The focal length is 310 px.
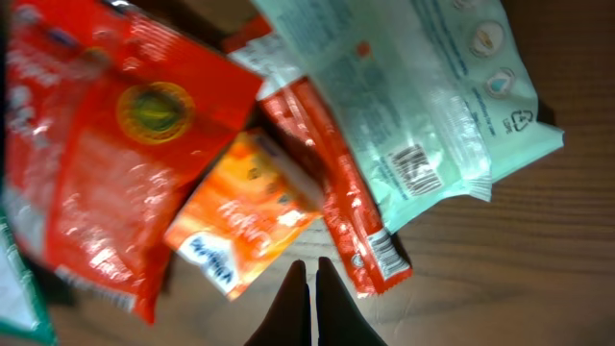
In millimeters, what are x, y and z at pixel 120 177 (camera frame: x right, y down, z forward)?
(-82, 3, 139)

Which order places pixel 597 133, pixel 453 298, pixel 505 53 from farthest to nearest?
pixel 453 298
pixel 597 133
pixel 505 53

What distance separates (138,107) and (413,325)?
0.19 m

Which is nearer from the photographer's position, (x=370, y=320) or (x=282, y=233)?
(x=282, y=233)

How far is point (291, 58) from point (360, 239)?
3.62 inches

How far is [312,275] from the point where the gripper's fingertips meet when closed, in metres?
0.09

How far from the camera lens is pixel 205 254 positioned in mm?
155

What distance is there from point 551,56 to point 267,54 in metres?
0.12

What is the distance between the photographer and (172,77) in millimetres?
134

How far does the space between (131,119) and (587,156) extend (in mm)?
208

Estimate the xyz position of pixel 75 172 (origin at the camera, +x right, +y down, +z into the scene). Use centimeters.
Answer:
(-10.4, 0.0, 14.0)

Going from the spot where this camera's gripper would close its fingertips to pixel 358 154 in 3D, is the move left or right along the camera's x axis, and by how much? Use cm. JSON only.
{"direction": "right", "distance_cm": 2.5}

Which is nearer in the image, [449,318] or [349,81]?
[349,81]

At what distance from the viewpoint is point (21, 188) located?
147 mm

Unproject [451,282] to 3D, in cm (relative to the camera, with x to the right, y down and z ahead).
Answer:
(8.2, 6.2, 17.3)

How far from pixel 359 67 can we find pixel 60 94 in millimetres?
128

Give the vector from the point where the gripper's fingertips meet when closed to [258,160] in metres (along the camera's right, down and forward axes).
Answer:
(-0.020, -0.040, 0.038)

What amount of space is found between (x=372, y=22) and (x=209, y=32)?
0.08 metres

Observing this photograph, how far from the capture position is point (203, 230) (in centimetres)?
14.9

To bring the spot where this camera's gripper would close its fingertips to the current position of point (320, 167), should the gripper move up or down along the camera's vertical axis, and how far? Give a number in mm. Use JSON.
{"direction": "up", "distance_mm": 37}

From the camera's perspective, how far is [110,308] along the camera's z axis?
0.694 feet

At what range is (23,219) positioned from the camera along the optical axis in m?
0.15

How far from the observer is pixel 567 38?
132mm

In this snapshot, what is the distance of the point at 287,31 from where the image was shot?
12.4 centimetres

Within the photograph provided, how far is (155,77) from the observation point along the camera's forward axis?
134 millimetres

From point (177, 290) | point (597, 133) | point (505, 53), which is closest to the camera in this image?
point (505, 53)

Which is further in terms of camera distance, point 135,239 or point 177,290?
point 177,290
